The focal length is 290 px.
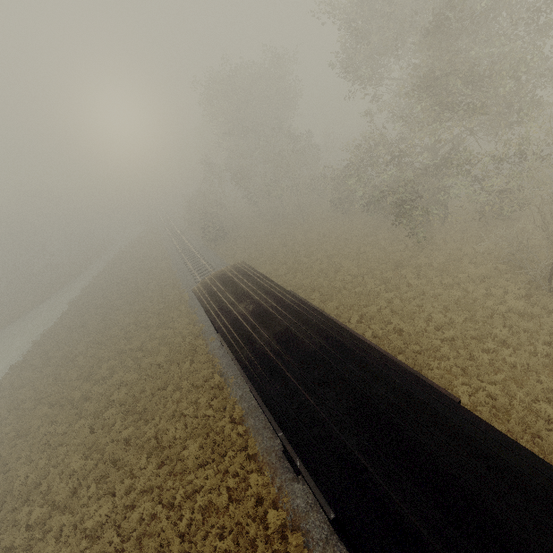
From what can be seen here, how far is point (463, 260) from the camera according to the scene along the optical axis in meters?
18.5

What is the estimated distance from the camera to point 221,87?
3181 cm

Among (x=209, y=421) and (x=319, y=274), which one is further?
(x=319, y=274)

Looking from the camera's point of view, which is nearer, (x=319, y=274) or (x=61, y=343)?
(x=319, y=274)

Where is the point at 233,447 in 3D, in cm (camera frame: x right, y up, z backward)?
(-197, -775, -1292)

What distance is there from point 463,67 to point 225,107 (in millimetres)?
24903

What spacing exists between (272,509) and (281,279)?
16.6 metres

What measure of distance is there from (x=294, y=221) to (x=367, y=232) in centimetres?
1101

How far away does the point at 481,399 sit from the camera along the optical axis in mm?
11068

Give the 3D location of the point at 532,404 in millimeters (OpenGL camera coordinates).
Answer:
(9072, -4541, -10220)

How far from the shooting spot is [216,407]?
1498 cm

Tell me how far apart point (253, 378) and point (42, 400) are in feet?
71.0

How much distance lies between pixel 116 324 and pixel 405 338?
2624 centimetres

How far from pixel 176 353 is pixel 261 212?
1134 inches

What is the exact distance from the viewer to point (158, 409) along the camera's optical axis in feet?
54.9

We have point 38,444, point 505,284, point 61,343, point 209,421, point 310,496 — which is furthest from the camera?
point 61,343

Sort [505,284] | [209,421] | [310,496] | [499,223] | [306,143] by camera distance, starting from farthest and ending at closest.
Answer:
[306,143] → [499,223] → [505,284] → [209,421] → [310,496]

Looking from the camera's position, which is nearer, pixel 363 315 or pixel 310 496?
pixel 310 496

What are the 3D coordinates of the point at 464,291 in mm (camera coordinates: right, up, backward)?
(10915, -847, -16717)

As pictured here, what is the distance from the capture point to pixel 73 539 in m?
11.6

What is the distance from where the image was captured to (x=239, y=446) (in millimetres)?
12699

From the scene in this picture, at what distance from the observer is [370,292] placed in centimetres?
1953

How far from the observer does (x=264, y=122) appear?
33.7 m
